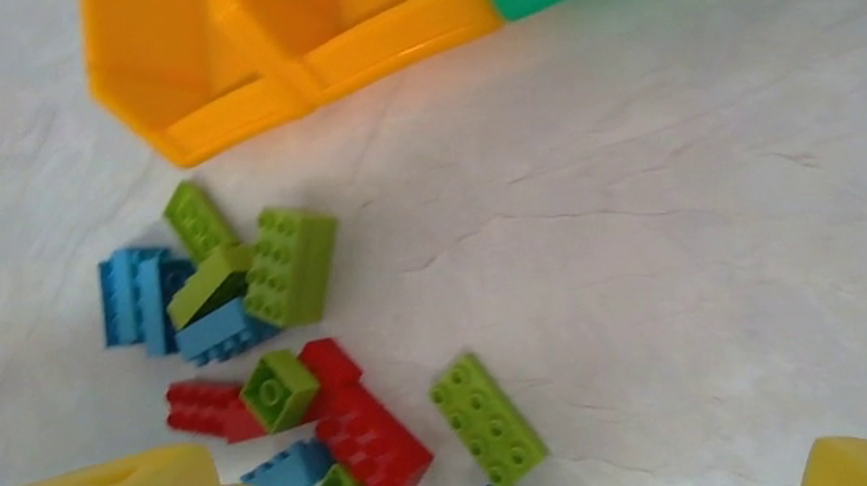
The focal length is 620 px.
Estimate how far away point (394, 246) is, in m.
0.34
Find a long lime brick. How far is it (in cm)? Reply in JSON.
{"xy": [218, 280], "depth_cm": 36.8}
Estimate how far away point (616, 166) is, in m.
0.28
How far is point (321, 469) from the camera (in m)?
0.34
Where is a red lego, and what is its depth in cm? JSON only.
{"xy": [370, 442], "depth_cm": 32.7}
